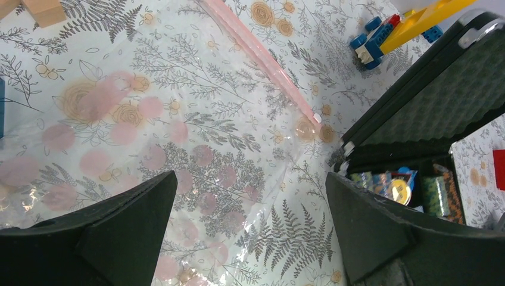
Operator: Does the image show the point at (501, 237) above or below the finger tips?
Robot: The point at (501, 237) appears below the finger tips in the image.
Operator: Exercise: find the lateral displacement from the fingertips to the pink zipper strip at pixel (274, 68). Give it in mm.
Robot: Compared with the fingertips, the pink zipper strip at pixel (274, 68) sits off to the side by 32 millimetres right.
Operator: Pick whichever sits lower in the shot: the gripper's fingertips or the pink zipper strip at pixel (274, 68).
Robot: In the shot, the gripper's fingertips appear lower than the pink zipper strip at pixel (274, 68).
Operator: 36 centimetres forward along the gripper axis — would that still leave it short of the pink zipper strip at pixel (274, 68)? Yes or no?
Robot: no
